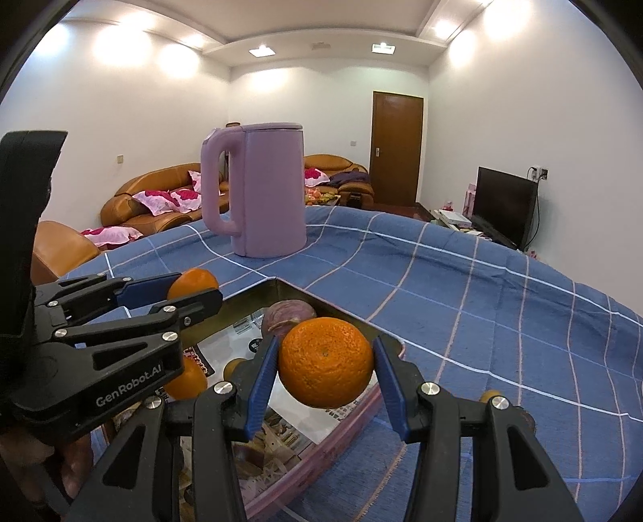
Give the depth of pixel (158,343) relative to the camera. Answer in a sentence.
From the viewpoint of this photo, pixel (158,343) is 8 cm away.
Please verify whether the lens is less than 5 cm from the dimpled orange located at (325,361). (Y/N)
N.
What's the distance to the tray located at (342,433) from the camera position? Answer in a sentence.
Looking through the camera, the tray located at (342,433) is about 11 cm away.
Depth estimate for pixel (410,85), please. Answer in a sentence.
The range from the camera to pixel (410,85) is 306 cm.
Between the dimpled orange located at (325,361) and the tray located at (342,433), what's the distance? Answer in a sentence.
A straight line from the dimpled orange located at (325,361) to the tray located at (342,433) would be 5 cm long.
What is the depth value of pixel (404,206)? Answer in a sentence.
The distance from the camera to pixel (404,206) is 410 cm.
pixel (472,184) further than 400 cm from cam
(Y/N)
N.
Say how far pixel (326,194) is from pixel (472,184). Answer in a sentence.
Pixel (472,184) lies at a distance from pixel (326,194) of about 142 cm.
